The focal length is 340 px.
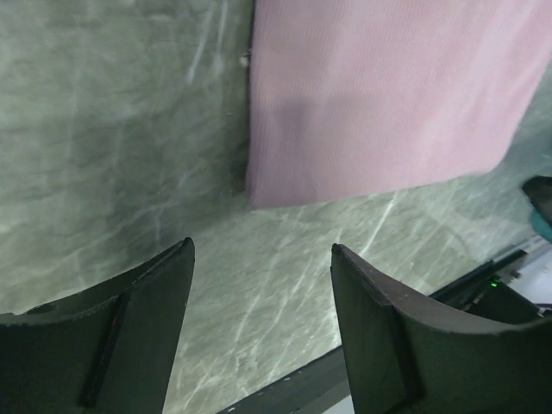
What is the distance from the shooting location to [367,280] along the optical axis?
99 millimetres

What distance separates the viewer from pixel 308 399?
33.5 centimetres

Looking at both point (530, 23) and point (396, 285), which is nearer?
point (396, 285)

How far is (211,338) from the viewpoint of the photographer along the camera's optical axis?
0.680 ft

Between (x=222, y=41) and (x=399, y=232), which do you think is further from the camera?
(x=399, y=232)

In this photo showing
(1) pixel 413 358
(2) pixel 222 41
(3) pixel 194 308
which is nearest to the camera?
(1) pixel 413 358

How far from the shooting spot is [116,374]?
0.079 metres

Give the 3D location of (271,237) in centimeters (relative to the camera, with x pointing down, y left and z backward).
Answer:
(1.6, 0.2, -18.7)

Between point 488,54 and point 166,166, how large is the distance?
174mm

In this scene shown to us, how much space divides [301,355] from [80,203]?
0.226 metres

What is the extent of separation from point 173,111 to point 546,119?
1.073ft

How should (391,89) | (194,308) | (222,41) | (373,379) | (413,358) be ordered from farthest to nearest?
1. (194,308)
2. (391,89)
3. (222,41)
4. (373,379)
5. (413,358)

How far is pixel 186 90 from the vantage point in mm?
122

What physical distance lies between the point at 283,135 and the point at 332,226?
8.9 centimetres

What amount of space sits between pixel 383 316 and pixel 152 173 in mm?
99

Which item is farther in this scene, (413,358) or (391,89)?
(391,89)

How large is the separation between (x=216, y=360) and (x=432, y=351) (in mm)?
196

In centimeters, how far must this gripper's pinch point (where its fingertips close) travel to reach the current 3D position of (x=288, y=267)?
6.5

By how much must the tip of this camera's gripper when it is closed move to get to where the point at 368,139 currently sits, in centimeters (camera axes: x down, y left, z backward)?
(-5.1, -5.1, -1.2)

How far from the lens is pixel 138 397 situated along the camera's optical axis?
92mm

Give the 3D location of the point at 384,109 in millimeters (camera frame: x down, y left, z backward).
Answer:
(-46, -51, -156)

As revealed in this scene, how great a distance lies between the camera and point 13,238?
0.117 meters

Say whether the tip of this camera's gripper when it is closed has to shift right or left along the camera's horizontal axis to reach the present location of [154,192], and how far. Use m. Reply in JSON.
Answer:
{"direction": "left", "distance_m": 0.043}

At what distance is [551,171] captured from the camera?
36.9 centimetres

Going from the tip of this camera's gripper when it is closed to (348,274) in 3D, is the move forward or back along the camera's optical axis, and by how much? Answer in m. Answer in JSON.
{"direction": "back", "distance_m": 0.034}

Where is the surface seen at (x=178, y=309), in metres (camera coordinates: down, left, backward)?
(0.038, 0.036, -0.127)

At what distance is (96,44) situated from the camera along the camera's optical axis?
10.1 cm
